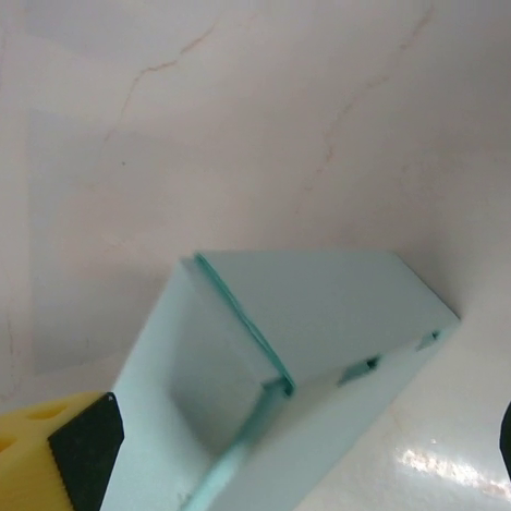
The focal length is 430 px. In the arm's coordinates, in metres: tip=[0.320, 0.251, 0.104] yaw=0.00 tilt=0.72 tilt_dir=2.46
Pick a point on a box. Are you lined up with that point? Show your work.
Box: at (319, 316)
Where the gripper would land if it went straight down: (402, 361)
Gap right in the picture ≈ -0.007 m
Gap up in the picture ≈ 0.019 m
Picture right, in the arm's axes = (cos(yaw), sin(yaw)) = (cos(0.00), sin(0.00)) = (1.000, 0.000)
Picture up, in the arm's axes = (-sin(yaw), cos(yaw)) = (0.000, 1.000)
Move = gap right · picture right + gap up · picture up = -0.007 · (1.000, 0.000) + 0.019 · (0.000, 1.000) = (-0.007, 0.019) m
New position = tip + move = (0.320, 0.251) + (-0.007, 0.019) = (0.313, 0.270) m
Distance to move = √((-0.007)² + 0.019²) = 0.02025 m
Lined up (within 0.02 m)? 0.02025 ≥ 0.02, so no
